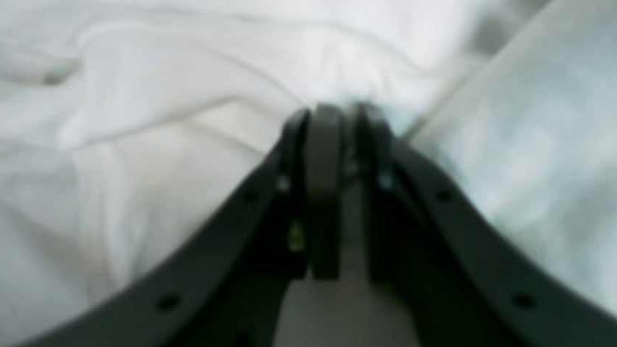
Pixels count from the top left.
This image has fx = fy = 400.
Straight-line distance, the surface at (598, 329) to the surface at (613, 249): 53 millimetres.
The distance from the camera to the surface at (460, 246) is 66 millimetres.
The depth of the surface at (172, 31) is 140 millimetres.
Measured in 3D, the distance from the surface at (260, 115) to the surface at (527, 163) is 72 millimetres.
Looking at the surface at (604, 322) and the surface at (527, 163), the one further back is the surface at (527, 163).
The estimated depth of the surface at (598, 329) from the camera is 50 millimetres.
